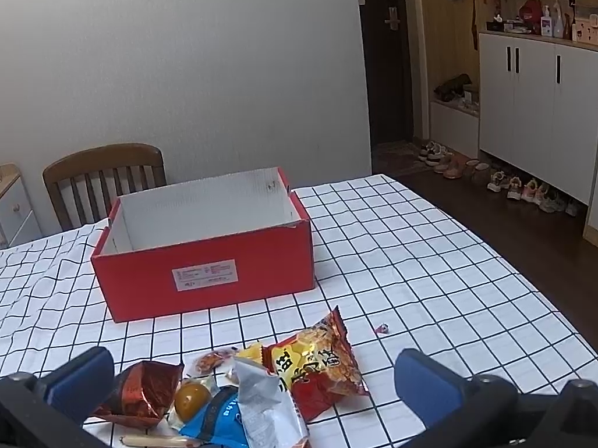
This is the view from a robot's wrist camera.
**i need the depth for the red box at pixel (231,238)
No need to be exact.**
52 cm

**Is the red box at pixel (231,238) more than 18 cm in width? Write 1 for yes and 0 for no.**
1

